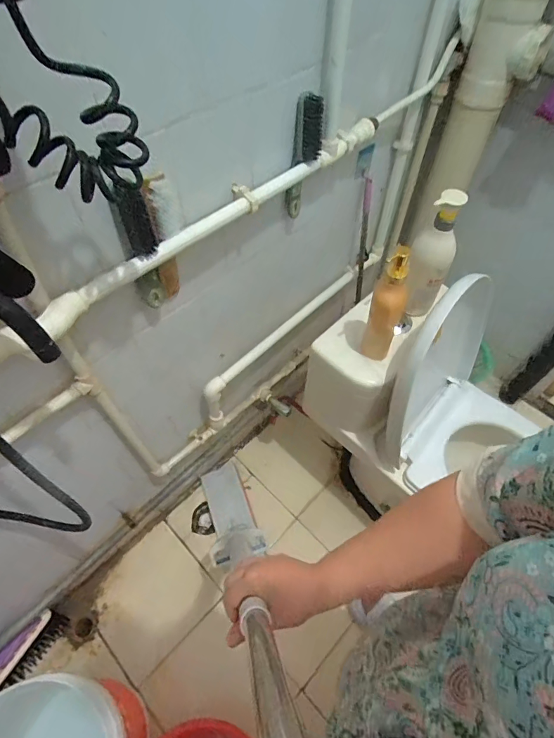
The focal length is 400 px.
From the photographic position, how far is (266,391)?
3.781 ft

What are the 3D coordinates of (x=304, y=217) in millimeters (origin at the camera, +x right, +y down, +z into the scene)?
(62, -340, 894)

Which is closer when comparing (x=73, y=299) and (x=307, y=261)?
(x=73, y=299)

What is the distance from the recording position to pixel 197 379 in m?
0.95

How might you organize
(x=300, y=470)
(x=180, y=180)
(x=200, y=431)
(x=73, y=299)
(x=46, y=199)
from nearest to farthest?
(x=46, y=199) < (x=73, y=299) < (x=180, y=180) < (x=200, y=431) < (x=300, y=470)

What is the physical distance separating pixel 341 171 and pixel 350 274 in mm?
370

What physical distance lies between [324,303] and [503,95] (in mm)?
632

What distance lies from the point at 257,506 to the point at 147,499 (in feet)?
1.24

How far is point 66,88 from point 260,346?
26.61 inches

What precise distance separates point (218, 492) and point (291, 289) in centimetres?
71.3

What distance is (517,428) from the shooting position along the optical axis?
993 millimetres

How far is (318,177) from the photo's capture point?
2.653 ft

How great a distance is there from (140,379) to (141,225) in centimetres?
38.2

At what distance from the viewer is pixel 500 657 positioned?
0.22 m

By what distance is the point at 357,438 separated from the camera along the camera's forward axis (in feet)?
3.10

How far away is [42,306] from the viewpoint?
0.52 meters

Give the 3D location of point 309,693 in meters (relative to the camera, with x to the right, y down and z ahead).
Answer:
(0.084, 0.831, 1.020)

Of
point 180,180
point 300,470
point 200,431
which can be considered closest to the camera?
point 180,180

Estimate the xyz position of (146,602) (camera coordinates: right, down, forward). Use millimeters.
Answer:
(-370, 663, 1129)

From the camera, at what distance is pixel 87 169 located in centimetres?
37.7

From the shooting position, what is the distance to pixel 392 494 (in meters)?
1.26

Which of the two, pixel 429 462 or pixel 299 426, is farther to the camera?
pixel 299 426

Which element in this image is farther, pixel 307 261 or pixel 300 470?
pixel 300 470
